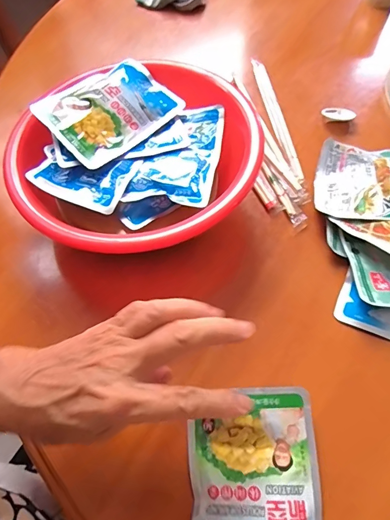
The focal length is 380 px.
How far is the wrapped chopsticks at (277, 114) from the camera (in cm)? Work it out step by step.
Opposite edges: (254, 59), (301, 184)
True size: about 15.3 cm
Size in the image = sqrt((301 - 254)^2 + (184 - 59)^2) = 134 px
Distance from the camera = focal length * true size / size in the image = 380 * 15.3 / 134 = 43.4 cm
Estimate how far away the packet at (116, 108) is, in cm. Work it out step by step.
Opposite edges: (29, 109), (184, 101)
True size: about 15.3 cm
Size in the image = sqrt((184 - 29)^2 + (109 - 101)^2) = 155 px
Distance from the camera = focal length * true size / size in the image = 380 * 15.3 / 155 = 37.5 cm
